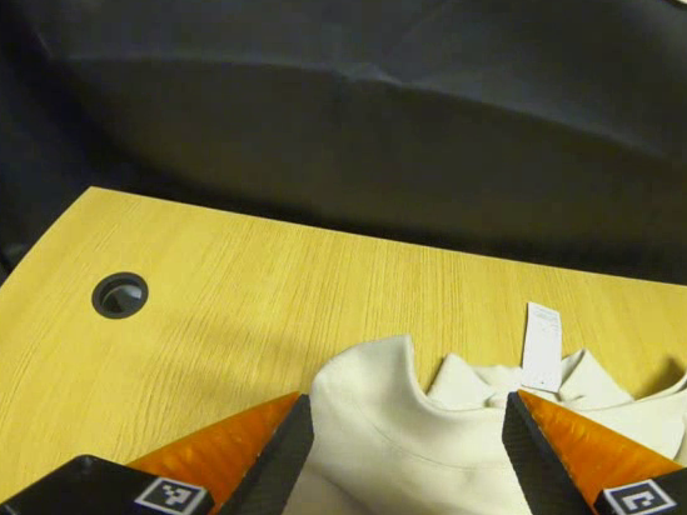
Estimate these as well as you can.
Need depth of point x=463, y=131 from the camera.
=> Looks like 32 cm.
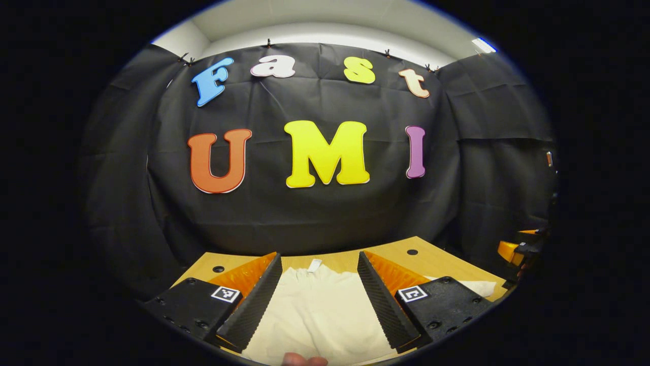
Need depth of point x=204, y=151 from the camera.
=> Looks like 55 cm.
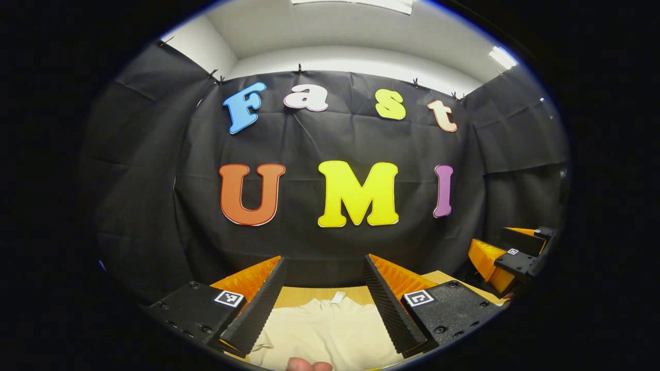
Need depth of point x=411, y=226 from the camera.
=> Looks like 67 cm.
